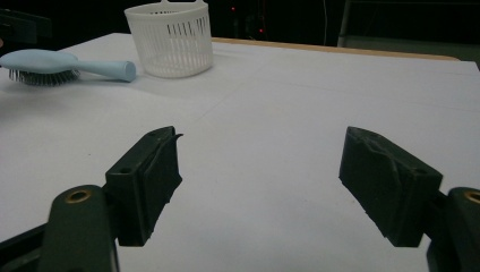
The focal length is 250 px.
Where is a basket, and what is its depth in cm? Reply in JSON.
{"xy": [169, 25], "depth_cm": 33.0}
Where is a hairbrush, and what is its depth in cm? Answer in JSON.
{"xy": [41, 67], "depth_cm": 37.5}
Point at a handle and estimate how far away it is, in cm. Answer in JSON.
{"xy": [120, 70], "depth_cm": 37.2}
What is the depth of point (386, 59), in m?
0.392
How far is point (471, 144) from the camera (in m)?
0.217
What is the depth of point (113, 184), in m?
0.065
